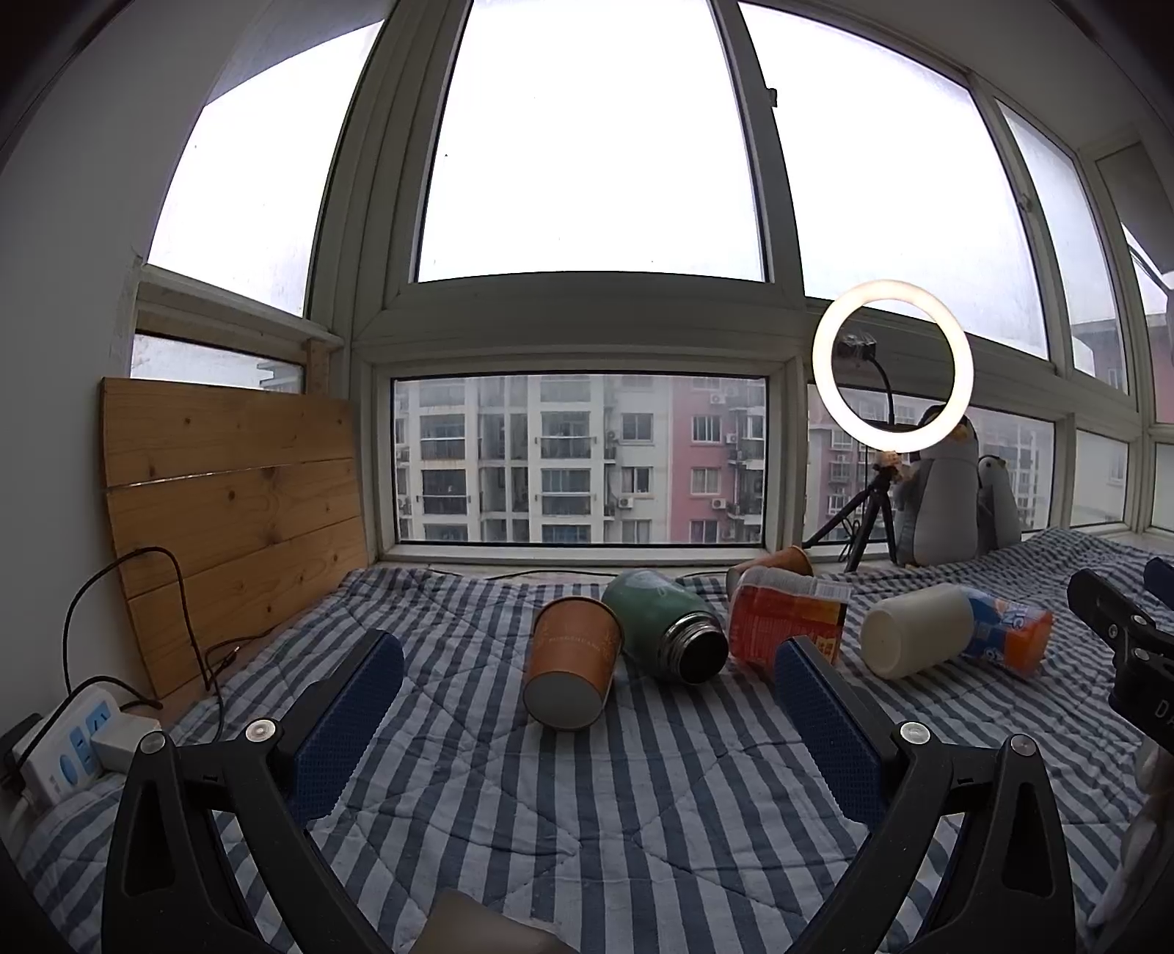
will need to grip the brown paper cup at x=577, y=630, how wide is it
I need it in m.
0.057 m

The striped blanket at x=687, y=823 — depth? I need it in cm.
18.8 cm

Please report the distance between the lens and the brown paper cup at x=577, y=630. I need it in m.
0.309 m

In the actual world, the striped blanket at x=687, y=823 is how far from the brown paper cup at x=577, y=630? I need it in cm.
15.5 cm

